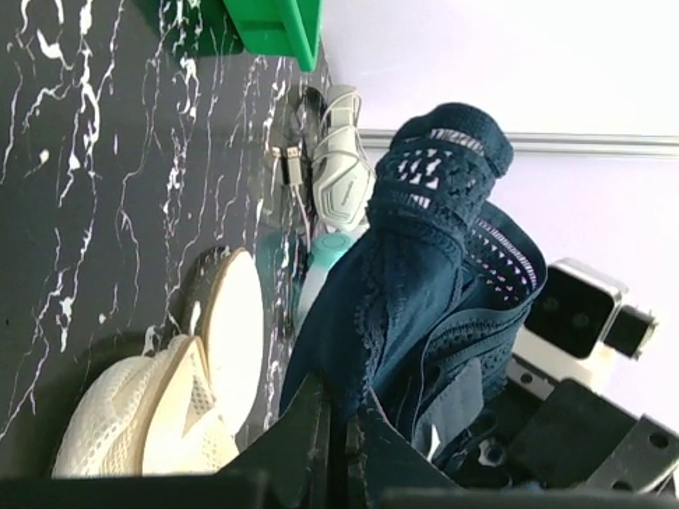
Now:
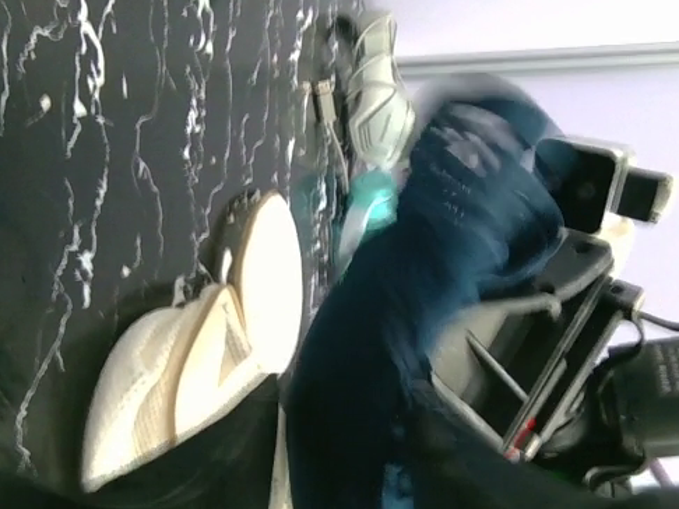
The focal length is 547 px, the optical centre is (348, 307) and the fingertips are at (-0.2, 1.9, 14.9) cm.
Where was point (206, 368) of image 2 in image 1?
[172, 419]
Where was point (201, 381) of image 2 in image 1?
[167, 432]
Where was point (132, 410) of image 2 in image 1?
[100, 457]
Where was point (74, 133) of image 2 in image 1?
[67, 185]
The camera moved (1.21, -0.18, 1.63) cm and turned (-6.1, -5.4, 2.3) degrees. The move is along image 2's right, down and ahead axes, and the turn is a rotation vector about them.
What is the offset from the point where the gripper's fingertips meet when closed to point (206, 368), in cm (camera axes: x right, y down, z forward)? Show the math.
Same point in image 1: (172, 419)
Lens distortion: small
With the camera's turn undone = (172, 419) rotated by (6.1, 5.4, -2.3) degrees = (233, 363)
Disparity in x = 233 - 206 = 27 px
Pixels from centre = 233 - 348 = -115 px
Depth = (focal length · move right - pixels from centre · move ahead) / disparity = (547 · 1.21 - (-115) · 1.63) / 27 = (661.87 - (-187.45)) / 27 = 849.32 / 27 = 31.5 cm
Right of the camera = (x - centre x) · depth / focal length = (206 - 348) · 31.5 / 547 = -8.2 cm
Down from the camera = (y - centre y) · depth / focal length = (368 - 307) · 31.5 / 547 = 3.5 cm
From the fingertips = (right, down, depth) - fingertips = (-8.2, 3.5, 31.5) - (-0.2, 1.9, 14.9) = (-8.0, 1.6, 16.6) cm
Between the fingers? no
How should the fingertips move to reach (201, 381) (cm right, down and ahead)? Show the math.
Same point in image 1: (167, 432)
Lens distortion: small
With the camera's turn undone = (167, 432) rotated by (6.1, 5.4, -2.3) degrees = (229, 375)
Disparity in x = 229 - 201 = 28 px
Pixels from centre = 229 - 348 = -119 px
Depth = (focal length · move right - pixels from centre · move ahead) / disparity = (547 · 1.21 - (-119) · 1.63) / 28 = (661.87 - (-193.97)) / 28 = 855.84 / 28 = 30.6 cm
Right of the camera = (x - centre x) · depth / focal length = (201 - 348) · 30.6 / 547 = -8.2 cm
Down from the camera = (y - centre y) · depth / focal length = (381 - 307) · 30.6 / 547 = 4.1 cm
From the fingertips = (right, down, depth) - fingertips = (-8.2, 4.1, 30.6) - (-0.2, 1.9, 14.9) = (-8.0, 2.2, 15.7) cm
Between the fingers? no
